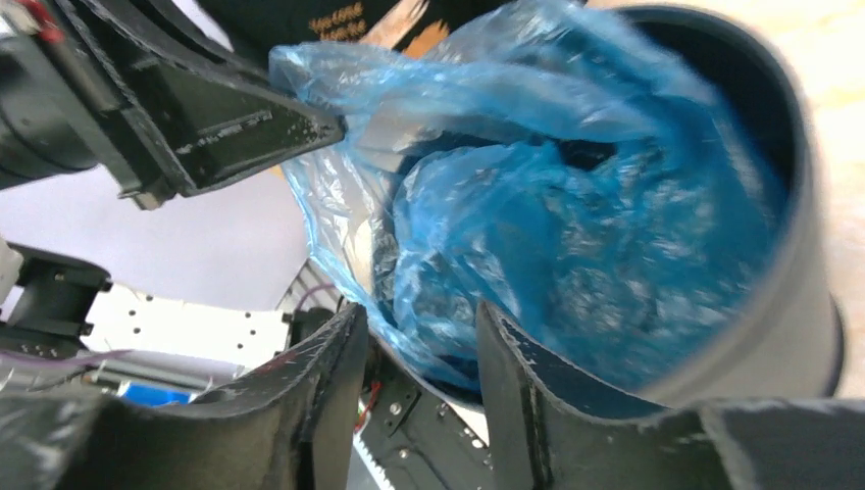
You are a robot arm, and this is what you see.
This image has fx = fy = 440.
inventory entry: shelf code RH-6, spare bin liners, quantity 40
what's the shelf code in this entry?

the shelf code is RH-6.

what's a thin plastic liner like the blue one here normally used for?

it holds rubbish and keeps the bin clean.

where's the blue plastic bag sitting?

in the round bin

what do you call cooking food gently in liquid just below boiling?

simmering

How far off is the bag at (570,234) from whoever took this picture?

20.2 cm

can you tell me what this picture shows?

a close-up from a robot's gripper of a blue plastic bag lining a round bin, with another black gripper or tool at the upper left touching the bag and some cables and equipment behind.

